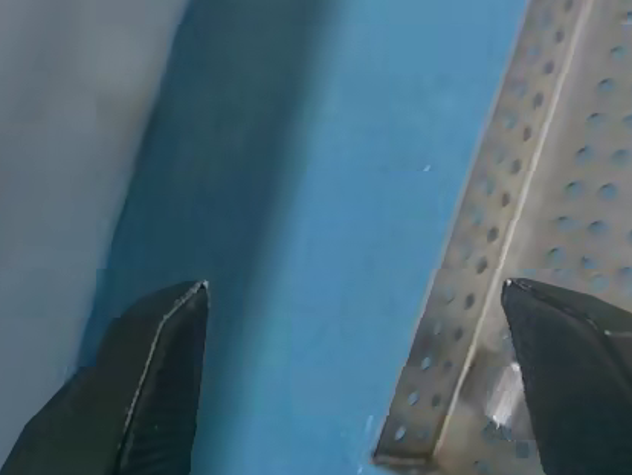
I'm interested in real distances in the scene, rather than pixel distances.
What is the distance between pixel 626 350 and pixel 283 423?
0.890 ft

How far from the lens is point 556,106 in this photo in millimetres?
262

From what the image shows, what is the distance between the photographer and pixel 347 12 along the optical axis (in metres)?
0.385

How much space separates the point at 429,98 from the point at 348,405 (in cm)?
16.2

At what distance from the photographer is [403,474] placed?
0.254 m

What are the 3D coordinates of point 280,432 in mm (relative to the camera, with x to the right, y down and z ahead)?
(-20, 107, 325)

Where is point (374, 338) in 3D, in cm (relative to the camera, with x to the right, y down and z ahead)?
(2.8, 5.0, 29.7)

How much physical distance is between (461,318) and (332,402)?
9.2 centimetres

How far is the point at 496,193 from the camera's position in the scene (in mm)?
255

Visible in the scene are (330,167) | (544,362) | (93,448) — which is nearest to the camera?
(93,448)

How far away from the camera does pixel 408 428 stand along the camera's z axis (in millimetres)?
241

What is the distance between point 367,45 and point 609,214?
18.6 centimetres

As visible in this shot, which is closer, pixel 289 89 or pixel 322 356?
pixel 322 356

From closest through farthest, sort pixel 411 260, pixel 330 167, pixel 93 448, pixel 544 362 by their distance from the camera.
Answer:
pixel 93 448
pixel 544 362
pixel 411 260
pixel 330 167

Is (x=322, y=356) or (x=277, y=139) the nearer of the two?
(x=322, y=356)

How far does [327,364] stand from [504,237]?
11.4cm

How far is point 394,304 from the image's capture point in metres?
0.294

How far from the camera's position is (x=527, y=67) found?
10.22 inches

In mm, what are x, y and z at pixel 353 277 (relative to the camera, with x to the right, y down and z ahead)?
(19, 21, 318)

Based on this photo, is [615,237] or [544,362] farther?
[615,237]

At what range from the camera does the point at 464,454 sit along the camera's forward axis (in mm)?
238

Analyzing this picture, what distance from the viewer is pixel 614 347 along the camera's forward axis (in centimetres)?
7.6

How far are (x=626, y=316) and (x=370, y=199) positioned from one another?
244 millimetres
